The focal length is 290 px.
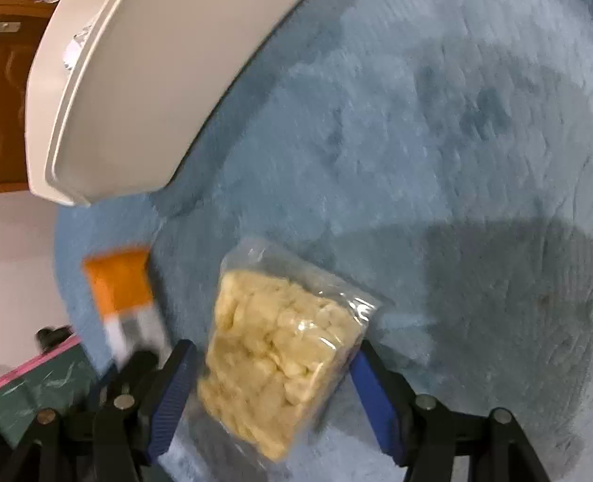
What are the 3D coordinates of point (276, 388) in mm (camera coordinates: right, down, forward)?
(-7, 59, 104)

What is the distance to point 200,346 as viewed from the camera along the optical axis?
0.157 meters

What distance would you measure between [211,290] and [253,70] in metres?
0.117

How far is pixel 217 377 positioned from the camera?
121 mm

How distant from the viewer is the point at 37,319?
639mm

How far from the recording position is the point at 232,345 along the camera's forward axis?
117mm

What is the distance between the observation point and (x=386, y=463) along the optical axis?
10.2 centimetres

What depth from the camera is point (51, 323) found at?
26.42 inches

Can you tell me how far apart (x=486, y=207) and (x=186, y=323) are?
166 mm

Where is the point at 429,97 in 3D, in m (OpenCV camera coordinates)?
(0.049, -0.053, 0.087)

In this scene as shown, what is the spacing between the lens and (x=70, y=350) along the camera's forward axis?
1.511ft

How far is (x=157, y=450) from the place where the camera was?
0.192 feet

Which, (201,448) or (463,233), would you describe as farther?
(201,448)

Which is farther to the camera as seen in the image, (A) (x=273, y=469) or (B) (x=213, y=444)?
(B) (x=213, y=444)

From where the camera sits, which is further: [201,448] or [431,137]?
[201,448]

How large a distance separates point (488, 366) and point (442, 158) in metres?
0.077

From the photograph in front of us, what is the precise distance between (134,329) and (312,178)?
0.475ft

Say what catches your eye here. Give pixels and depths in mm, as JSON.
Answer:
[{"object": "bin", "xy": [140, 78], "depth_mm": 99}, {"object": "blue tablecloth", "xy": [459, 157], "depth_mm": 85}]
